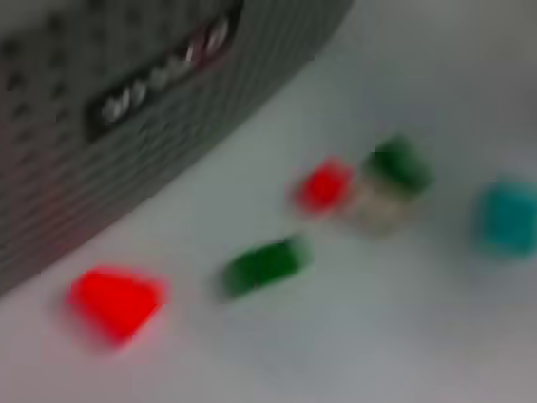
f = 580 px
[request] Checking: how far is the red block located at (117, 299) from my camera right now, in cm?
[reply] 23.0 centimeters
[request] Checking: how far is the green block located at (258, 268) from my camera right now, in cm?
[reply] 25.2 centimeters
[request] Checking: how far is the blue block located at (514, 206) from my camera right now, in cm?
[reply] 29.9 centimeters
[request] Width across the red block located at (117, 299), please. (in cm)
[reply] 3.0 centimeters
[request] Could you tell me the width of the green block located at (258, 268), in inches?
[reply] 0.6 inches
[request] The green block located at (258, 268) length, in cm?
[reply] 4.2 centimeters
